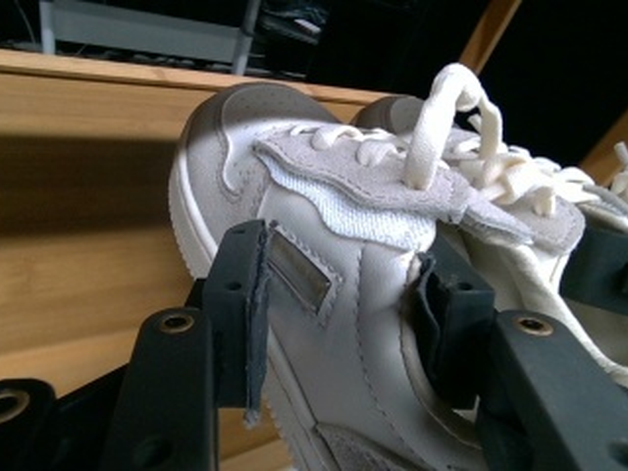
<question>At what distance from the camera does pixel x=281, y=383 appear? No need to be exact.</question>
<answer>10 centimetres.</answer>
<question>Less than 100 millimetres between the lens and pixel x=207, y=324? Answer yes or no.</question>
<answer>Yes.</answer>
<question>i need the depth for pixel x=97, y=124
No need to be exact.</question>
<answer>22 centimetres.</answer>
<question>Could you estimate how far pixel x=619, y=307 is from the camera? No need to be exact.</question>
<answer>12 centimetres.</answer>
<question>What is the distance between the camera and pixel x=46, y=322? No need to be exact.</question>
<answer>14 centimetres.</answer>
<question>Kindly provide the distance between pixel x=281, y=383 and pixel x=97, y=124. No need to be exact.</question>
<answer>19 centimetres.</answer>
